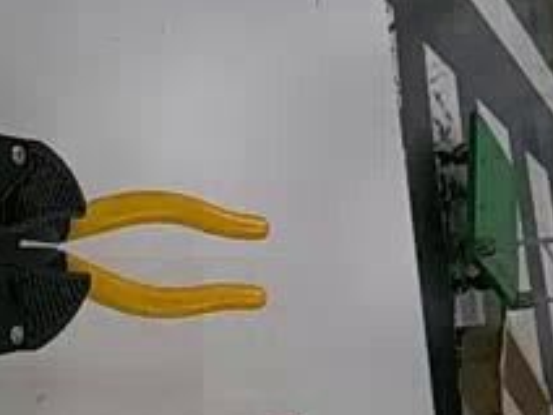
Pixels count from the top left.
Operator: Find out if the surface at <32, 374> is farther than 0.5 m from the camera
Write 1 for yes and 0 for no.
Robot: 0
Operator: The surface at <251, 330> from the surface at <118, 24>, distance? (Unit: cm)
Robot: 19.8
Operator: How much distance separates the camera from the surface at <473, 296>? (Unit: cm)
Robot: 274.9
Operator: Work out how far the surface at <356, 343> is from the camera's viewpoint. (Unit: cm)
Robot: 44.3
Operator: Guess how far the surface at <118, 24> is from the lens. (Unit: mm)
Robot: 329
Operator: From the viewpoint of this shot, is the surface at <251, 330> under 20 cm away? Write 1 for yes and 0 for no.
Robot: 0
